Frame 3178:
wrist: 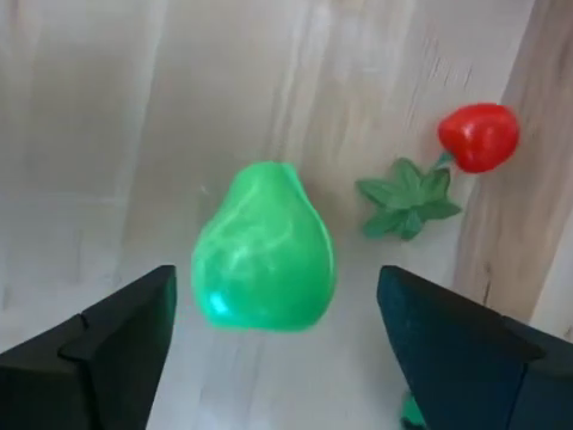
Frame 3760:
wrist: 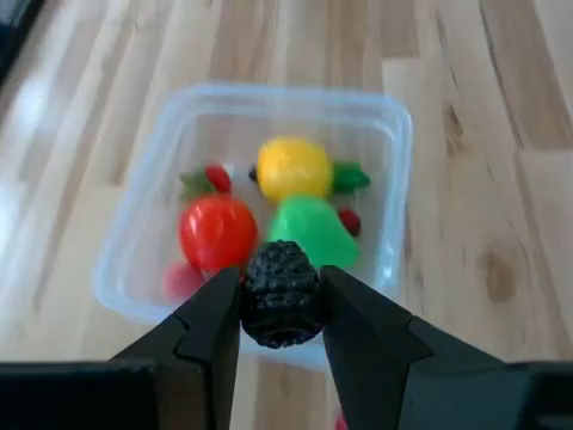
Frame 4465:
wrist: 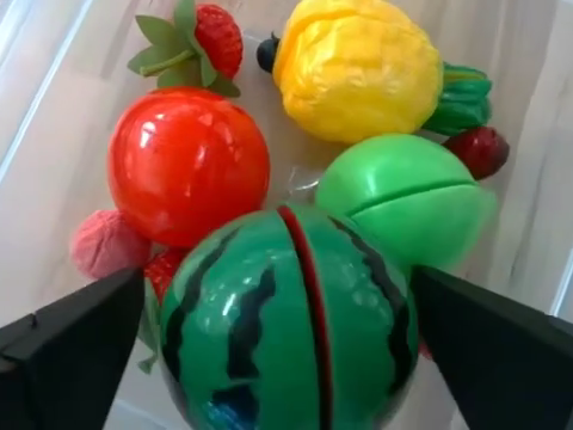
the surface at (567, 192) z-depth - 0.168 m
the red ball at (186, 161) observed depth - 0.112 m
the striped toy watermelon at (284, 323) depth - 0.078 m
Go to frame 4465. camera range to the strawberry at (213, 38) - 0.141 m
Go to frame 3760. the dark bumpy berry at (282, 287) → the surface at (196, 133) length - 0.281 m
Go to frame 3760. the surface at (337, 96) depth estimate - 0.337 m
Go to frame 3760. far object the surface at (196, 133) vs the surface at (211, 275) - the surface at (196, 133)
